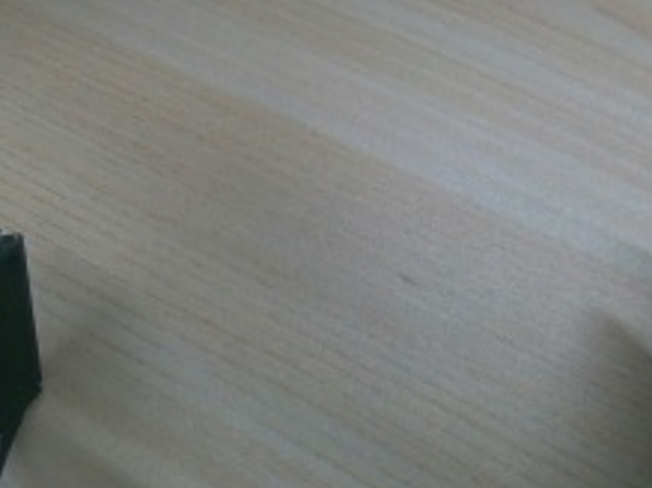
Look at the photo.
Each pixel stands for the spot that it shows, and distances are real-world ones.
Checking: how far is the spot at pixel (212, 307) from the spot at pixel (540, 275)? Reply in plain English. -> Close to 53 mm.
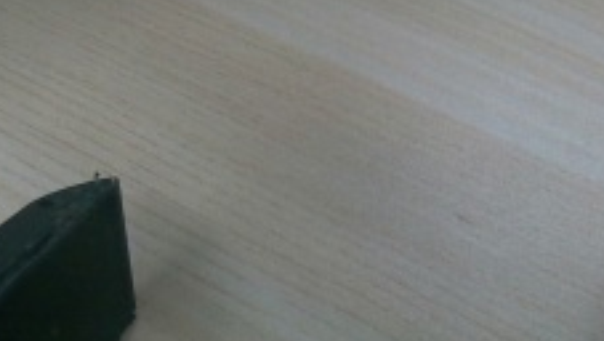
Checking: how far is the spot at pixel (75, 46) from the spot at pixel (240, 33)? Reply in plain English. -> Close to 35 mm.
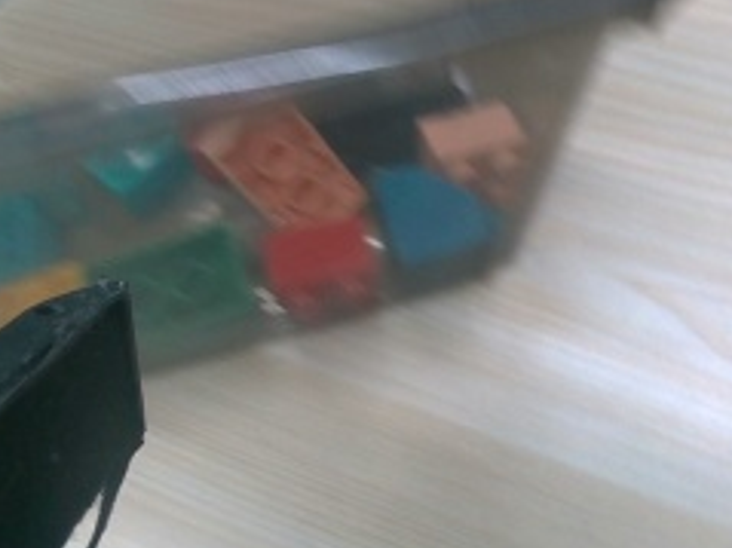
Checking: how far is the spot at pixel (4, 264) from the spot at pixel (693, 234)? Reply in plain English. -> Close to 216 mm.
